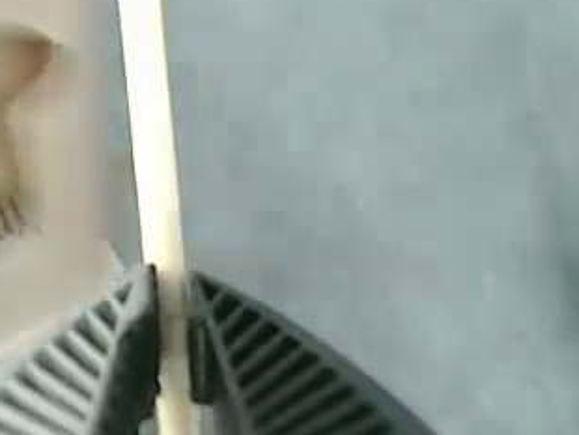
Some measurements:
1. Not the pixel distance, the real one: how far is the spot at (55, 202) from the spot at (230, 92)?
0.134 m.
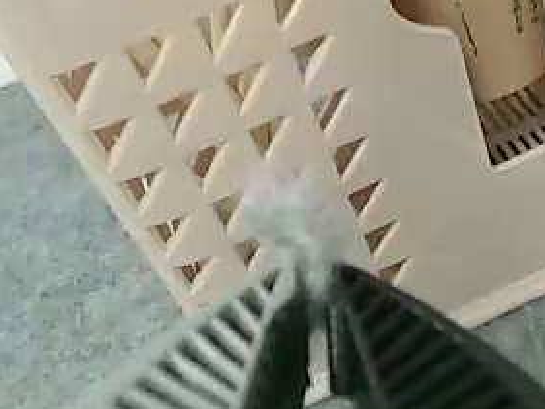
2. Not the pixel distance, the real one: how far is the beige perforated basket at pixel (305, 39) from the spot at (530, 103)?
0.070 m.
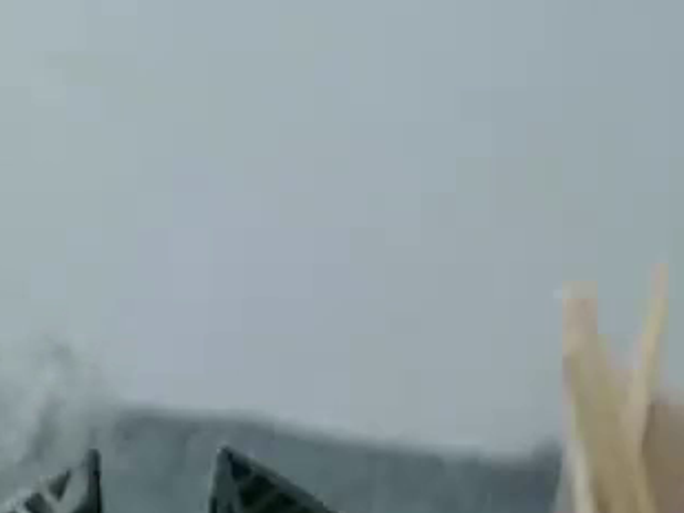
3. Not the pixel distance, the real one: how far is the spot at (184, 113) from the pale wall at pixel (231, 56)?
0.033 m.
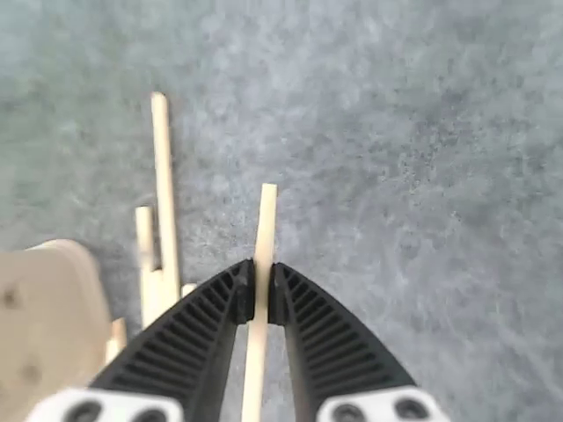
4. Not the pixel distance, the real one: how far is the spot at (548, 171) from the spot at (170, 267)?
0.159 m.
